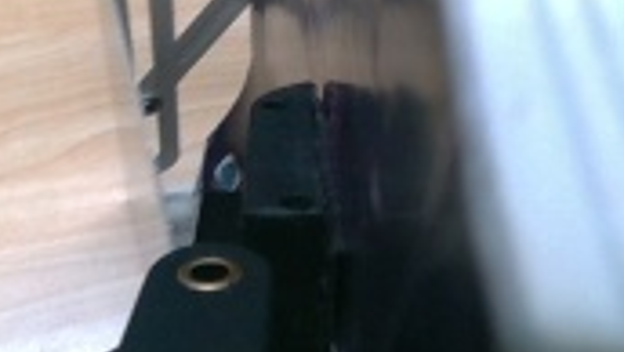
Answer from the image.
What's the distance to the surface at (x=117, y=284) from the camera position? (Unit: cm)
29.9 cm
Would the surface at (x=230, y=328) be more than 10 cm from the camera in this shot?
No
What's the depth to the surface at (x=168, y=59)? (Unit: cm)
26.2 cm
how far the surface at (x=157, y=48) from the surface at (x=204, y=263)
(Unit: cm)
18.5 cm
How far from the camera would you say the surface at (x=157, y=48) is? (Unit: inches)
10.0 in
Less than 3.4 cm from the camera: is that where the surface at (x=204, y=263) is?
No
